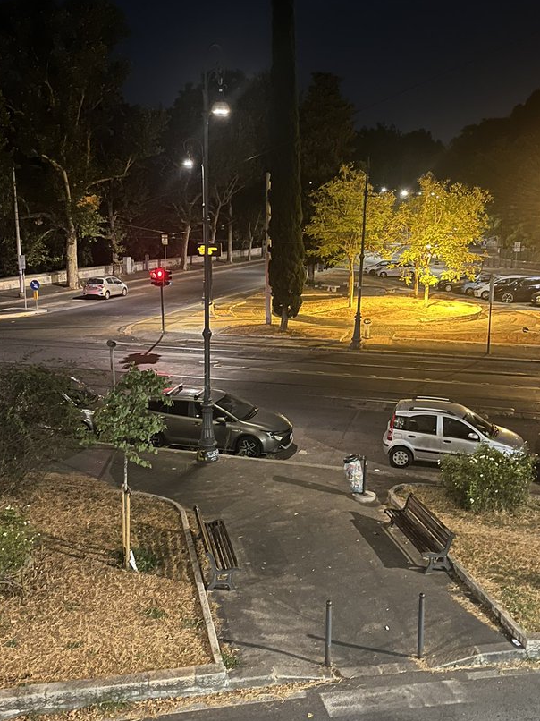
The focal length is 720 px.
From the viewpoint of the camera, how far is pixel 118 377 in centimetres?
2437

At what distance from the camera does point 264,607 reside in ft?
30.4

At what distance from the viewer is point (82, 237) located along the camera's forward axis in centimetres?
5293

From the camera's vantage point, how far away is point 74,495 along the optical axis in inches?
503

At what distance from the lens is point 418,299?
4835 cm

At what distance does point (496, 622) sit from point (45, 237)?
50.4m

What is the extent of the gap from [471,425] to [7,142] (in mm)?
39764

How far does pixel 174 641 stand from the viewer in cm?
812

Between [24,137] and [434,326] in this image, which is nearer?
[434,326]

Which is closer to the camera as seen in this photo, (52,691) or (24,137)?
(52,691)

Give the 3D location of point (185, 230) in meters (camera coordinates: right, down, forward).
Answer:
(-8.74, -13.40, 74.29)

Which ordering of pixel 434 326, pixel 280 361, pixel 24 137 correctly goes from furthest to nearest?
pixel 24 137, pixel 434 326, pixel 280 361

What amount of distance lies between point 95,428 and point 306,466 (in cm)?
552

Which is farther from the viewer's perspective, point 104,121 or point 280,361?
point 104,121

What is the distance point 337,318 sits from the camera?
39821 mm

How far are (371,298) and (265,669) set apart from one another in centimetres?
4246

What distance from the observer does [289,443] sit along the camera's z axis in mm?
16988

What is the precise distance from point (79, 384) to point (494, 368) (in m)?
16.5

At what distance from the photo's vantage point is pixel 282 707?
7.36m

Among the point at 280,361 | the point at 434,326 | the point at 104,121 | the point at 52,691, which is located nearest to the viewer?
the point at 52,691

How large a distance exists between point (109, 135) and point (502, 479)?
51.2 m

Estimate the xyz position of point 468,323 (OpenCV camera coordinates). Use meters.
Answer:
(10.26, -1.91, 37.62)

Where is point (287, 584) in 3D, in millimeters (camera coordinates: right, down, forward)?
(238, 3090, 9883)
